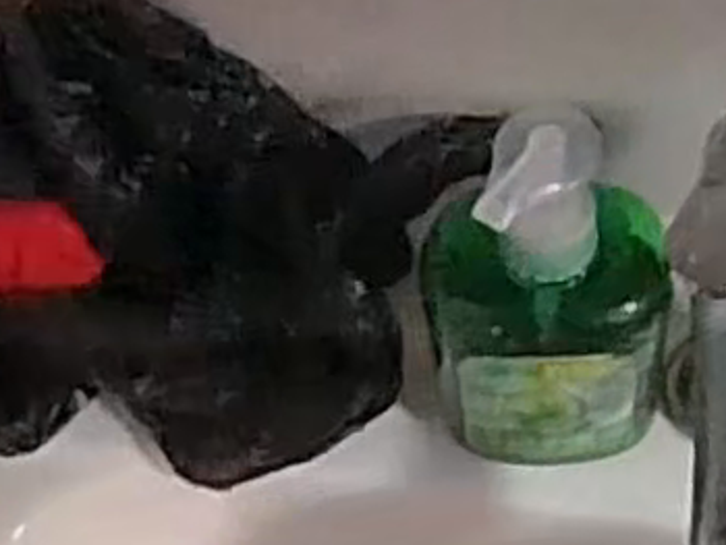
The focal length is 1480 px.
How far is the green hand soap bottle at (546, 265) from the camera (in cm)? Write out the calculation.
Opposite edges: (550, 107), (548, 466)
Physical span ≈ 12.1 cm
Apparent span = √((550 - 548)² + (466 - 107)²) = 359 px
Depth = focal length · physical span / apparent span = 1480 · 12.1 / 359 = 49.9 cm
